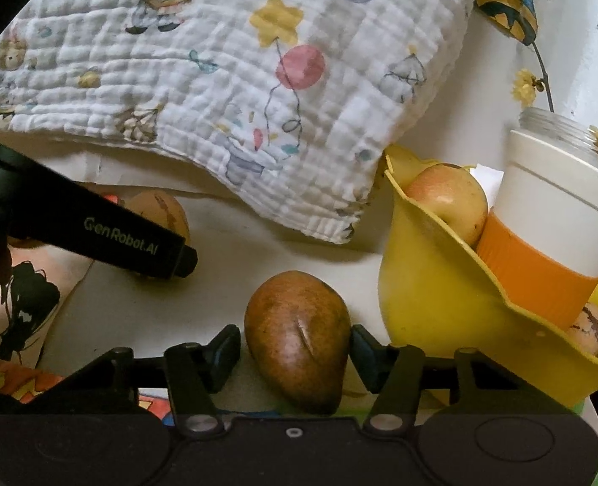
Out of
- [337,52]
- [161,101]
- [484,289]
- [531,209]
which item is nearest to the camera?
[484,289]

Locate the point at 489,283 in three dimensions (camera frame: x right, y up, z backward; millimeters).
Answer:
(64, -13, -92)

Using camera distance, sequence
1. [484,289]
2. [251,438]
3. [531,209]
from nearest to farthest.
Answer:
[251,438] < [484,289] < [531,209]

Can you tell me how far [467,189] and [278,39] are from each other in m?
0.13

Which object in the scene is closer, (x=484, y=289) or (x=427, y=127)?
(x=484, y=289)

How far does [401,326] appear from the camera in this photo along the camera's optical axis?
0.542ft

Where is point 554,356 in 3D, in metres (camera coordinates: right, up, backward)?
(0.094, -0.040, -0.082)

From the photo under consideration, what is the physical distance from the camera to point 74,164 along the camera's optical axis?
0.19 meters

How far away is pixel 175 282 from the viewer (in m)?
0.19

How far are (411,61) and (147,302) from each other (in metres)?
0.20

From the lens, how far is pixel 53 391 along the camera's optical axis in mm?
51

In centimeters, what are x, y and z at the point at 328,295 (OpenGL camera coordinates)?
(1.4, -2.4, -14.4)

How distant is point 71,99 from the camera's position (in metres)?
0.15

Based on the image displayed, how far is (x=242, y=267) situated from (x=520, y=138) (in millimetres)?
191

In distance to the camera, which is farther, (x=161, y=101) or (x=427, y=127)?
(x=427, y=127)

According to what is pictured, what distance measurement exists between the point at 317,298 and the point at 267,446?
0.10 metres

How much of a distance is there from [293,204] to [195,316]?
88mm

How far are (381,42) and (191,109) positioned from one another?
0.11m

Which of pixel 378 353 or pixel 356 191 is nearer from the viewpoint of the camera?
pixel 378 353

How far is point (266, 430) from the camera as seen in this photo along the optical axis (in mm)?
52

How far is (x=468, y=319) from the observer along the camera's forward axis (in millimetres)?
112

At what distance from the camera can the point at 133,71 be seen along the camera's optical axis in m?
0.15

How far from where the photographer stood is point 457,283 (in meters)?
0.11
